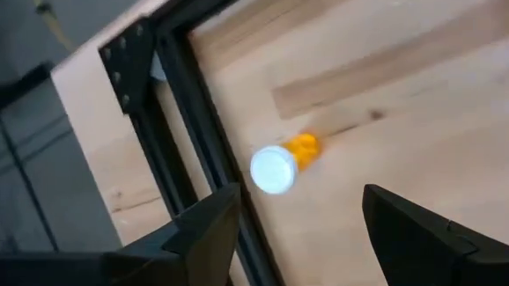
> i need the depth for the orange medicine bottle
Use centimetres. Leave out the unit.
18.2
